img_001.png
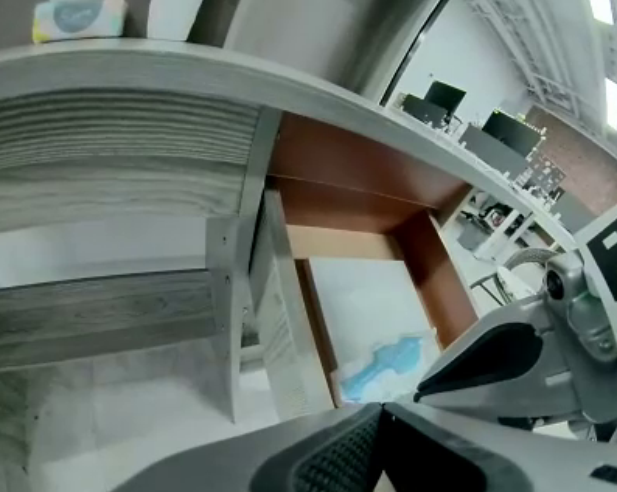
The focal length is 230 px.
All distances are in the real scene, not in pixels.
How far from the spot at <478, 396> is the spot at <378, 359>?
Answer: Approximately 0.072 m
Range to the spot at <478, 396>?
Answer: Approximately 0.086 m
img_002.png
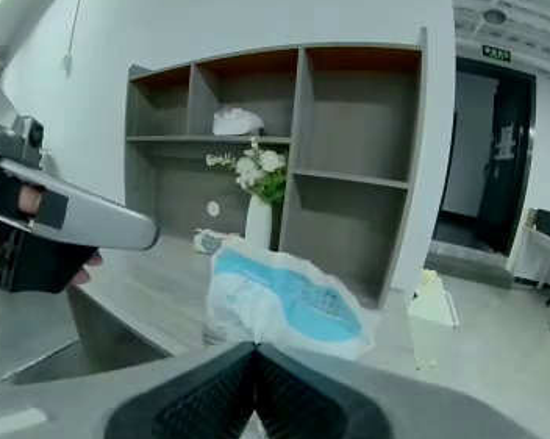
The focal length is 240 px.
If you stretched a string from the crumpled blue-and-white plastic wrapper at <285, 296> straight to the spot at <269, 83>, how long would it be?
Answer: Approximately 0.648 m
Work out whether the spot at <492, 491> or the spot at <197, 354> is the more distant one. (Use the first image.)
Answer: The spot at <197, 354>
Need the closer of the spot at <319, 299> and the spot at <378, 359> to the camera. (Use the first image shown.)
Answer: The spot at <378, 359>
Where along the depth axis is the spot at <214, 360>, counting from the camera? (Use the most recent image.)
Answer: Approximately 0.086 m
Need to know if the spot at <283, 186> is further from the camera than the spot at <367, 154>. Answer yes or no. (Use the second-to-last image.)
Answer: Yes
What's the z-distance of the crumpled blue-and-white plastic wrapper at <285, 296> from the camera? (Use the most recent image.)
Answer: Approximately 0.124 m
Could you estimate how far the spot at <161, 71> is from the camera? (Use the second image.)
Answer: Approximately 0.610 m
